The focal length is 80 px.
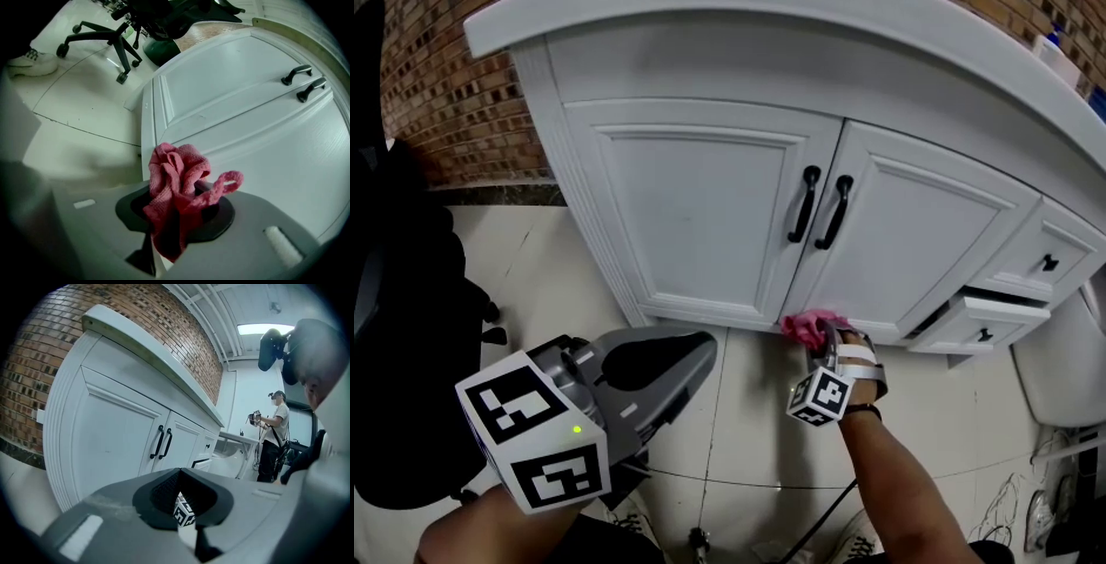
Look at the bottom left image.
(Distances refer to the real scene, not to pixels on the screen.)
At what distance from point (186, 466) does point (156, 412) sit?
1.226ft

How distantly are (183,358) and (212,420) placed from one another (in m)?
0.838

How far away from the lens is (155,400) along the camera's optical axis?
244 mm

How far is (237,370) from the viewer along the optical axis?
1.501 m

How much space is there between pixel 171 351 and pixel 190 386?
2.555 ft

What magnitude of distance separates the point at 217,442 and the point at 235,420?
57.0cm

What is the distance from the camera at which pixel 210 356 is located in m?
1.239

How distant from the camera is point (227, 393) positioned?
159.4 cm

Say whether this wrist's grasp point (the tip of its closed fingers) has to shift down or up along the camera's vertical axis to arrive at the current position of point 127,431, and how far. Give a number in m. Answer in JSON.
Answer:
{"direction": "up", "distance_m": 0.038}

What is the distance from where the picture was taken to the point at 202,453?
1.865 feet

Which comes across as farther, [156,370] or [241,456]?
[241,456]

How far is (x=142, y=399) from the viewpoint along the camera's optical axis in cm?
21.7

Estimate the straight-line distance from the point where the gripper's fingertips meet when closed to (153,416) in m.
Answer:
0.186

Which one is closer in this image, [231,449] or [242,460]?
[242,460]

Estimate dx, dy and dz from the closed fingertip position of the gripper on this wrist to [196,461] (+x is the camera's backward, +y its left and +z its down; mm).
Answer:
(-422, -121, 197)

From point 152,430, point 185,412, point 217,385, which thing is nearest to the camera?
point 152,430

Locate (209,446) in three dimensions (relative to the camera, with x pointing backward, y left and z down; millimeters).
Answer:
(-632, -263, 167)

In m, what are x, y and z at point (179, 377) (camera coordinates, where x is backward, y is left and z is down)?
(-0.240, -0.008, -0.151)

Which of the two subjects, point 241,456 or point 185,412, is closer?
point 185,412

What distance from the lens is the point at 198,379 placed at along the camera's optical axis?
1109 mm

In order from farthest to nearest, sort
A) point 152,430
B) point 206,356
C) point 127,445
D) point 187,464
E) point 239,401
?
point 239,401 > point 206,356 > point 187,464 > point 152,430 > point 127,445

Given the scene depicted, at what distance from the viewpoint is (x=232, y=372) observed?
158.6 centimetres

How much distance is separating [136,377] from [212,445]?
2.396ft

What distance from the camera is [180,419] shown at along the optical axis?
0.336 m

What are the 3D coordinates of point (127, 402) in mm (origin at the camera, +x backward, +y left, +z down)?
(-190, 128, -58)

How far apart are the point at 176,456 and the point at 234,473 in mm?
973

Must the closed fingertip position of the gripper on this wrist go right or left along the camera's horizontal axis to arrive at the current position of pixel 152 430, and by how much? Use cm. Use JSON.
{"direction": "left", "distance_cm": 8.7}
